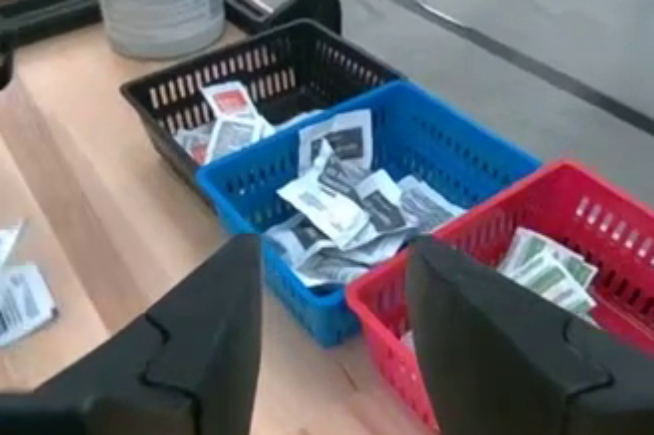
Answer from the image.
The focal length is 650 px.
Question: Which way, right or left, is the wrong direction to pan the camera to centre the blue bin at (435,146)?
Answer: left

Question: Would tapping the blue bin at (435,146) from the right move it closer to the middle of the image?
Answer: yes

